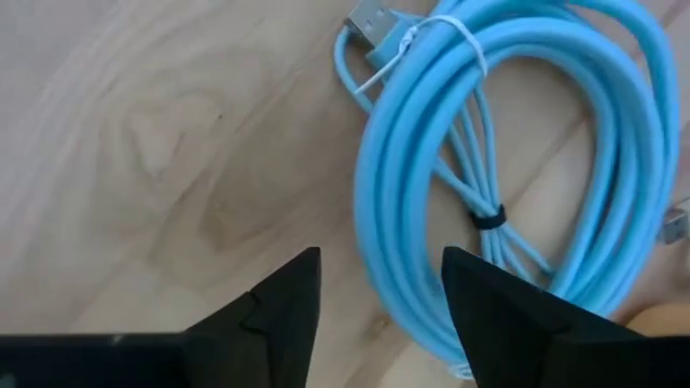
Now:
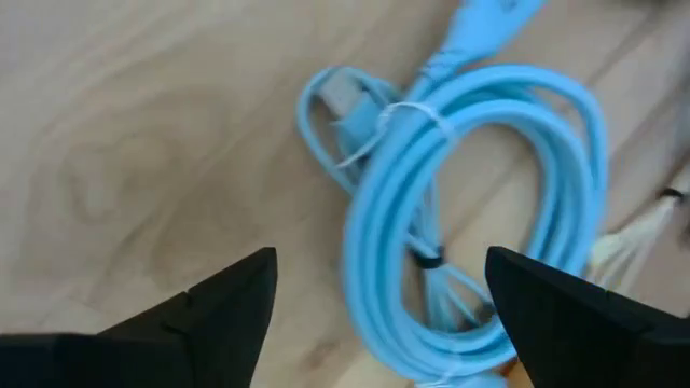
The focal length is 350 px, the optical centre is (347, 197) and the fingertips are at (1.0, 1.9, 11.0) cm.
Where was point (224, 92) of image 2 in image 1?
[265, 45]
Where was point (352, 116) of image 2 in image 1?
[384, 42]
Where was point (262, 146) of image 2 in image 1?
[305, 99]
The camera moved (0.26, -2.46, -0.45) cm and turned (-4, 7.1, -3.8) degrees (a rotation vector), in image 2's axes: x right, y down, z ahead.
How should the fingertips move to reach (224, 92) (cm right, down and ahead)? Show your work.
Match in image 1: (265, 45)
Lens distortion: small
With the camera's turn undone = (265, 45) rotated by (4, -7.1, 3.8) degrees = (226, 2)
Parallax in y = 2 - 92 = -90 px
Pixels from centre = 2 - 197 = -195 px
Depth = (focal length · move down - pixels from centre · move ahead) / parallax = (350 · (-2.46) - (-195) · (-0.45)) / (-90) = (-861 - 87.75) / (-90) = -948.75 / (-90) = 10.5 cm
Right of the camera = (x - centre x) · depth / focal length = (224 - 347) · 10.5 / 350 = -3.7 cm
Down from the camera = (y - centre y) · depth / focal length = (92 - 197) · 10.5 / 350 = -3.1 cm
Offset = (right, down, depth) - fingertips = (-3.7, -3.1, 10.5) - (1.0, 1.9, 11.0) = (-4.7, -5.0, -0.5) cm
Would the fingertips close on that exact spot? no
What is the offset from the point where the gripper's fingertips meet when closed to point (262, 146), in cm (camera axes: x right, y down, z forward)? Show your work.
Match in image 1: (305, 99)
Lens distortion: small
With the camera's turn undone = (305, 99) rotated by (4, -7.1, 3.8) degrees = (266, 65)
Parallax in y = 65 - 146 = -81 px
Pixels from centre = 65 - 197 = -132 px
Depth = (focal length · move down - pixels from centre · move ahead) / parallax = (350 · (-2.46) - (-132) · (-0.45)) / (-81) = (-861 - 59.4) / (-81) = -920.4 / (-81) = 11.4 cm
Right of the camera = (x - centre x) · depth / focal length = (262 - 347) · 11.4 / 350 = -2.8 cm
Down from the camera = (y - centre y) · depth / focal length = (146 - 197) · 11.4 / 350 = -1.7 cm
Offset = (right, down, depth) - fingertips = (-2.8, -1.7, 11.4) - (1.0, 1.9, 11.0) = (-3.8, -3.6, 0.4) cm
Would the fingertips close on that exact spot? no
